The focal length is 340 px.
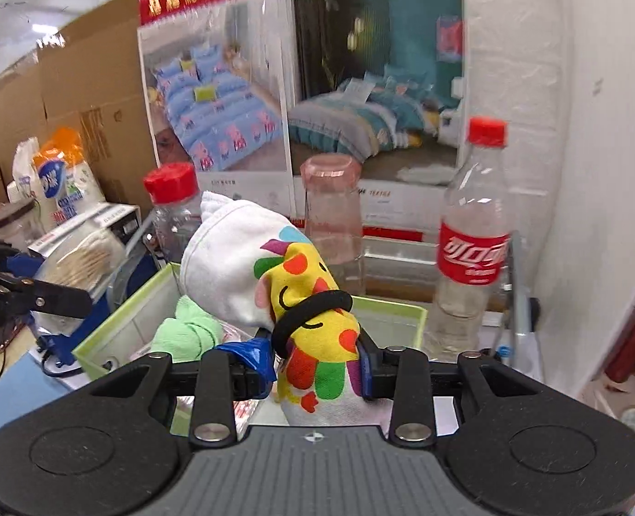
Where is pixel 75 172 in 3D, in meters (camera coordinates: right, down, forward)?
(-0.405, -0.140, 0.458)

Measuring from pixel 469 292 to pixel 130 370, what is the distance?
25.4 centimetres

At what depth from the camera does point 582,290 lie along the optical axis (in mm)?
240

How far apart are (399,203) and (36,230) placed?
506 mm

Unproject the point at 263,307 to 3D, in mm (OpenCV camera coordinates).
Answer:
(-19, 18, 122)

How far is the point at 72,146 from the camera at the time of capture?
441 mm

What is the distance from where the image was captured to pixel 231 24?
317mm

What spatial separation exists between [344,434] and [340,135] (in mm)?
351

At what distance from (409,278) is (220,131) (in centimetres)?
28.5

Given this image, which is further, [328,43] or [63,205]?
[63,205]

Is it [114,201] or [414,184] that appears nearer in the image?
[414,184]

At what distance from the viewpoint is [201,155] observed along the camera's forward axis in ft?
1.376

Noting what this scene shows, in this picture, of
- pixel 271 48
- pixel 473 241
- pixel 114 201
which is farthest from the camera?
pixel 114 201

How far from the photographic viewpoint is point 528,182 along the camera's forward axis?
1.099 ft

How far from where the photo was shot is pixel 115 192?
20.75 inches

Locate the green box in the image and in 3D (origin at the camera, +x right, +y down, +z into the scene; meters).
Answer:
[139,312], at (-0.183, 0.056, 0.317)

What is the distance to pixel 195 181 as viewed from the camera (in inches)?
13.39

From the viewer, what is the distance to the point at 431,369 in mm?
90
